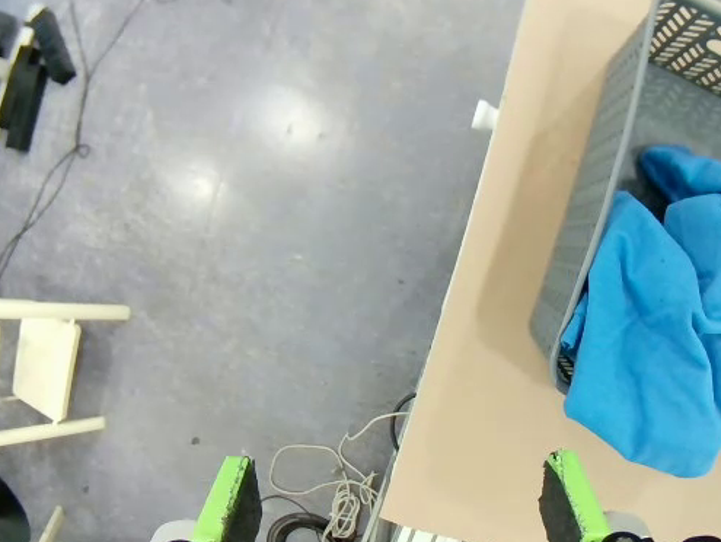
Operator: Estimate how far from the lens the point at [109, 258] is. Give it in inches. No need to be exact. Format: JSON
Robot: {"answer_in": 56}
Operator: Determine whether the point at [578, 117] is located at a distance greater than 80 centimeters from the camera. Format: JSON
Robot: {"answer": false}
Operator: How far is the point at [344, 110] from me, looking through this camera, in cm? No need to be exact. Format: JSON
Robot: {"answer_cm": 130}
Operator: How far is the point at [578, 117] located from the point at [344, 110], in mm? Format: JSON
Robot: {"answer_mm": 947}
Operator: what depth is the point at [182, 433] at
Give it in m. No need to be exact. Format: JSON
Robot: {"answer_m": 1.42}
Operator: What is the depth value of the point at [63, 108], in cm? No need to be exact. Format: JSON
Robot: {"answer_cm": 140}
